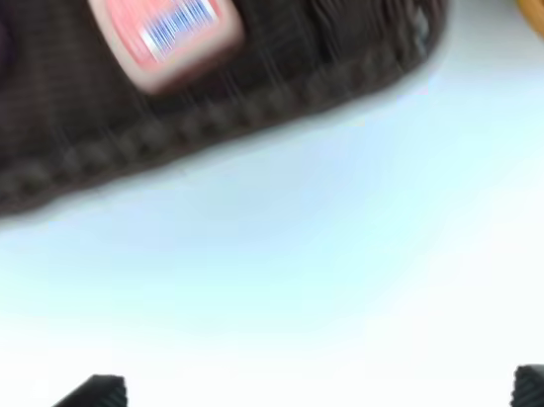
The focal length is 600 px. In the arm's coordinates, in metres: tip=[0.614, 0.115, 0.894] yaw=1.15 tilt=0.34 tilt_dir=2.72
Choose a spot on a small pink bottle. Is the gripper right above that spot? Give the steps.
Small pink bottle: at (164, 41)
Where the gripper would land: (312, 280)
Offset right in the image ≈ -0.059 m
Offset up in the image ≈ 0.105 m
Image right, in the arm's axes = (cos(yaw), sin(yaw)) = (cos(1.15), sin(1.15)) = (0.408, 0.913)
Image up, in the arm's axes = (-sin(yaw), cos(yaw)) = (-0.913, 0.408)
Move = offset right × image right + offset up × image up = -0.059 × (0.408, 0.913) + 0.105 × (-0.913, 0.408) = (-0.120, -0.011) m
Target = tip + move = (0.614, 0.115) + (-0.120, -0.011) = (0.494, 0.104) m
Distance to move = √((-0.120)² + (-0.011)²) = 0.121 m
Lined up (within 0.02 m)? 0.121 ≥ 0.02, so no
